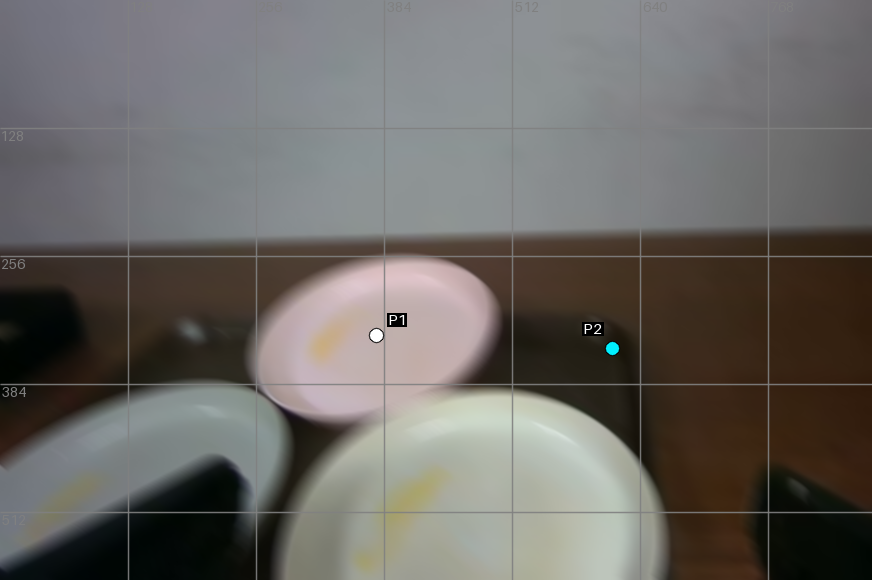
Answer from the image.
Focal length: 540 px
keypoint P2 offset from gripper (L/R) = 3.6 inches right
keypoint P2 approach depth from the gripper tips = 11.4 inches
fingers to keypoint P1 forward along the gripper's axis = 12.5 inches
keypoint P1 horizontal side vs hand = left
